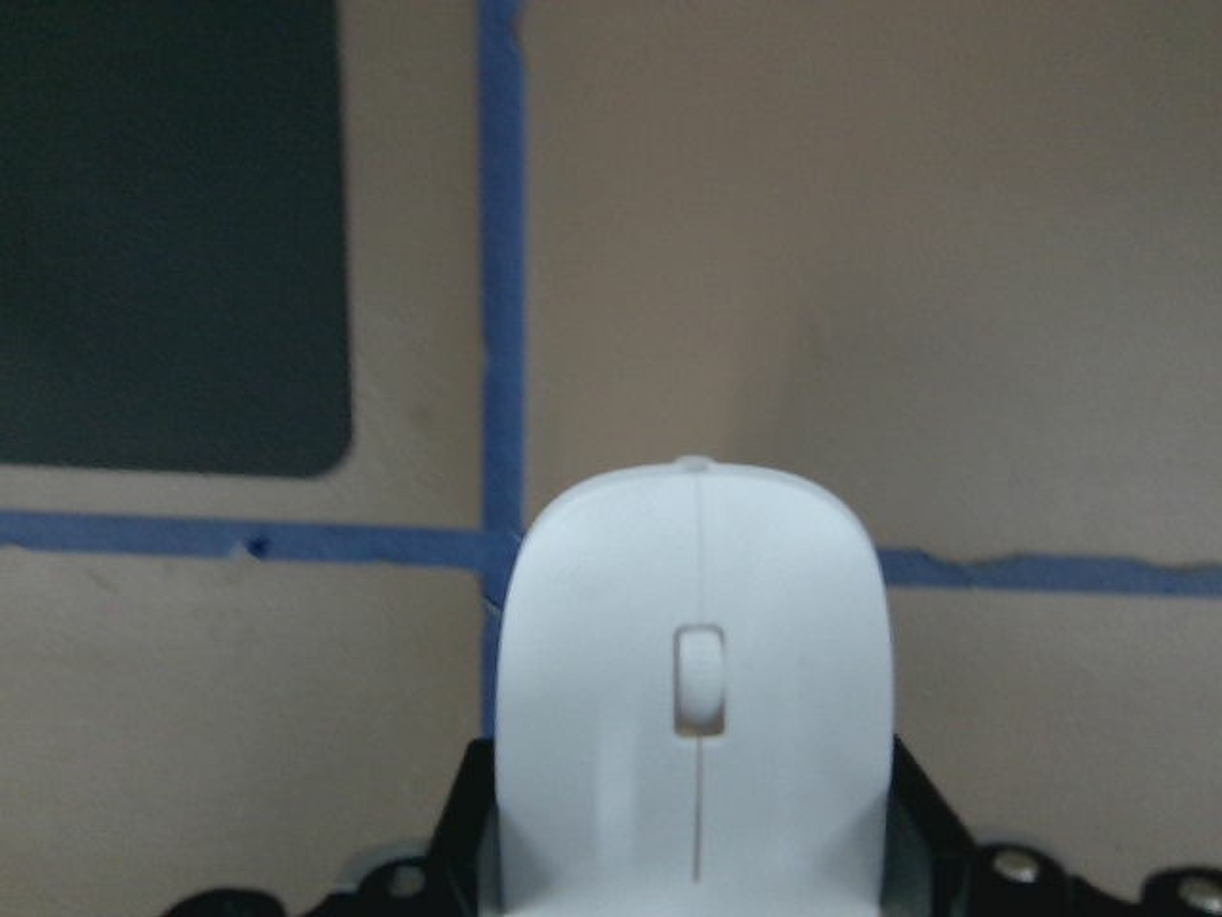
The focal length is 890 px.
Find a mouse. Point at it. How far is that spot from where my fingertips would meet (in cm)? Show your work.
Where the fingertips would meet: at (680, 778), depth ≈ 16.0 cm
Mouse: at (697, 717), depth ≈ 13.6 cm
Ahead = object depth − fingertip depth = 13.6 − 16.0 = -2.4 cm
Right of the fingertips ≈ 0.1 cm
Down from the fingertips ≈ -1.8 cm
Total distance = √(ahead² + right² + down²) = √((-2.4)² + 0.1² + (-1.8)²) = 3.0 cm
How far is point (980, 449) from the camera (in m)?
0.215
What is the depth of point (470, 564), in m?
0.217
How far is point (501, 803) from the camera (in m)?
0.135
